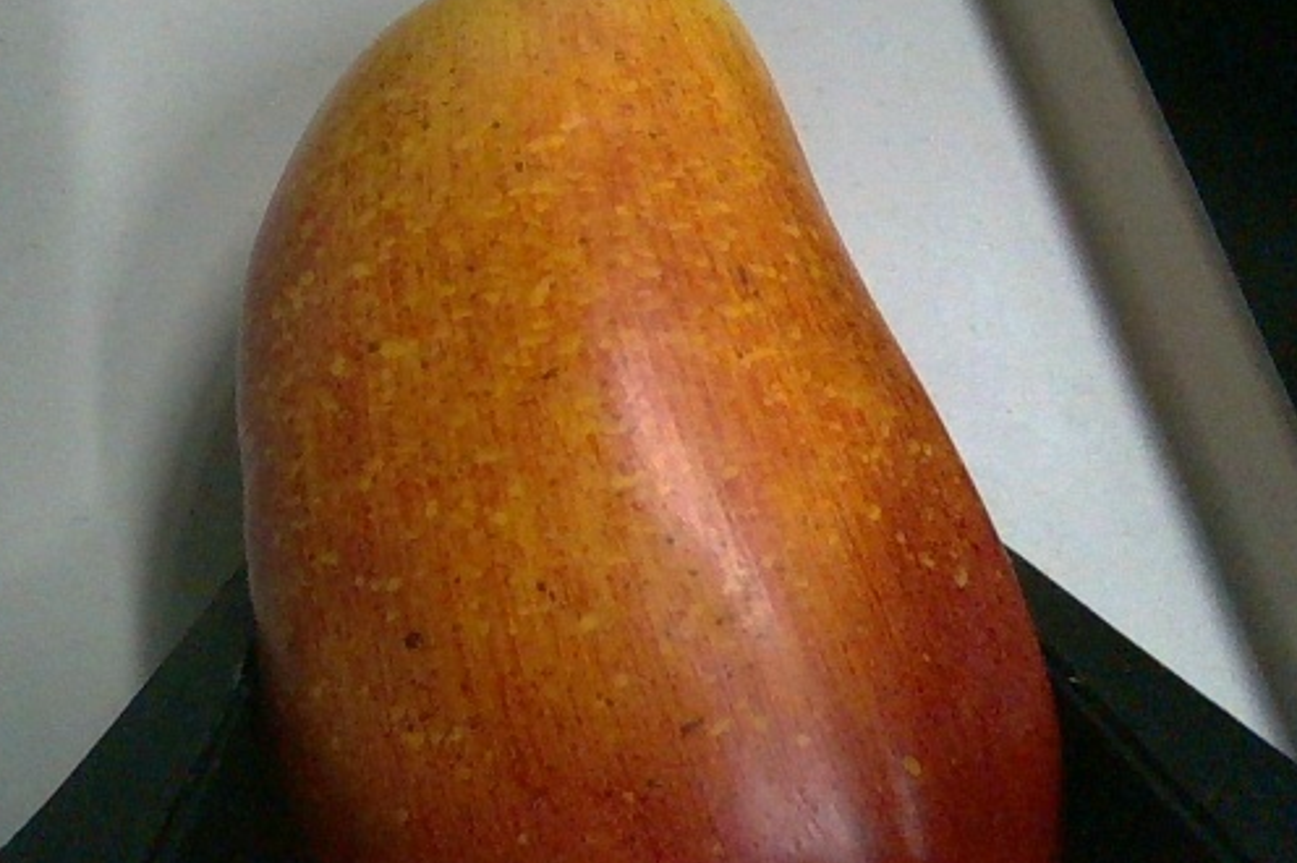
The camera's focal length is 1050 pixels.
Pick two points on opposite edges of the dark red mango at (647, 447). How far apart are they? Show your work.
Physical span ≈ 5.1 cm
Endpoints: (244, 447), (953, 447)
Apparent span = 953 - 244 = 709 px
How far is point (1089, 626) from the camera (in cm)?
8.0
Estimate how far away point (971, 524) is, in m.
0.073
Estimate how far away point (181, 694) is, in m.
0.075
